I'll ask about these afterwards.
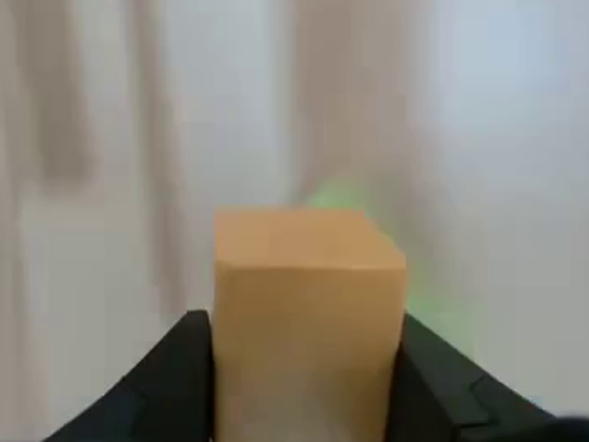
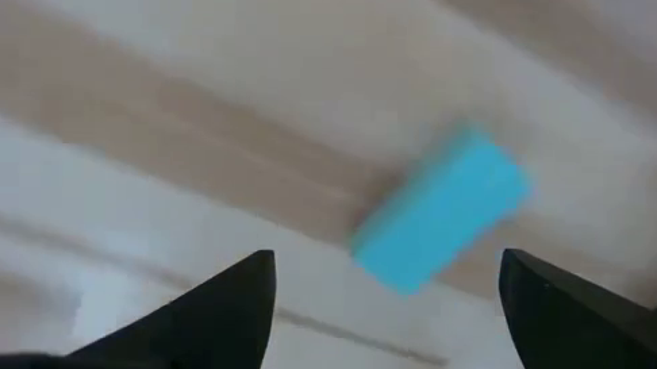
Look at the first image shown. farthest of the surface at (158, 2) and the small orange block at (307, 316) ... surface at (158, 2)
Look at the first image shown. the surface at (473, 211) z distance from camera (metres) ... 0.160
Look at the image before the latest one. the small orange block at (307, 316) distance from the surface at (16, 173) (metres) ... 0.115
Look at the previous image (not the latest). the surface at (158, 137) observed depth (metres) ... 0.155
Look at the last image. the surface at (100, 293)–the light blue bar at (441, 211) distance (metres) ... 0.125
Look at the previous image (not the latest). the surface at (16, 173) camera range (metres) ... 0.154
